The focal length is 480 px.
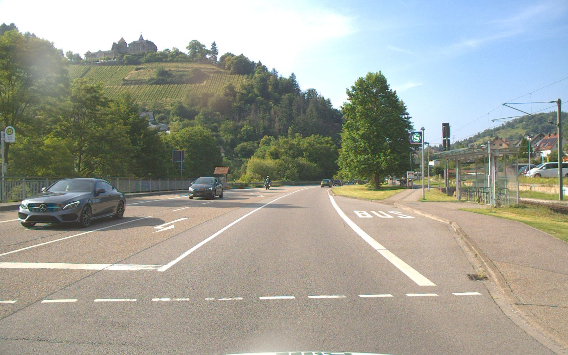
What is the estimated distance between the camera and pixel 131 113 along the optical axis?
185 ft

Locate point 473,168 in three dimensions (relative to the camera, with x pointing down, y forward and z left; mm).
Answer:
(-367, 29671, -11504)

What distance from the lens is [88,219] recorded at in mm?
14337

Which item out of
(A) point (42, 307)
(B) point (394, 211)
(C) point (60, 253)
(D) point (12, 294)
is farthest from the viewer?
(B) point (394, 211)

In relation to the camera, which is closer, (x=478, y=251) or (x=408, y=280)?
(x=408, y=280)

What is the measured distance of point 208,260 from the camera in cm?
889

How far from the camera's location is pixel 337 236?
1301cm

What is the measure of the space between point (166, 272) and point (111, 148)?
38.2 meters

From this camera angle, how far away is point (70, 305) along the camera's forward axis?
18.6 ft

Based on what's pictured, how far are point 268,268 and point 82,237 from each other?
6225 millimetres

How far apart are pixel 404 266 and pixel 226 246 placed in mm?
4073

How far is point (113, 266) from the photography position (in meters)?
8.32

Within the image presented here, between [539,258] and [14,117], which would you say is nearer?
[539,258]

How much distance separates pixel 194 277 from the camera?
7.43 metres

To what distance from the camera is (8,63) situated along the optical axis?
31.3 m

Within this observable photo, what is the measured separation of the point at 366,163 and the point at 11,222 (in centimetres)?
4898

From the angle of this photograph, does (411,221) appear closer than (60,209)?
No

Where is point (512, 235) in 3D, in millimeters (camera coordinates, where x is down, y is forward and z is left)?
(1477, 12054, -5642)

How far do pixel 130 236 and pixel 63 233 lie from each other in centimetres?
210

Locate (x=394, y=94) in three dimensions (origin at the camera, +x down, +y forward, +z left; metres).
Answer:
(-10.25, 64.24, -14.29)

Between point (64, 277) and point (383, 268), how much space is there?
5.23m

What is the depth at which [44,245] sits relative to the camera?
10.7m

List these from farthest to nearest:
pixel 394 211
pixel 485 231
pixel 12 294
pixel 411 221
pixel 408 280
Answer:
pixel 394 211, pixel 411 221, pixel 485 231, pixel 408 280, pixel 12 294
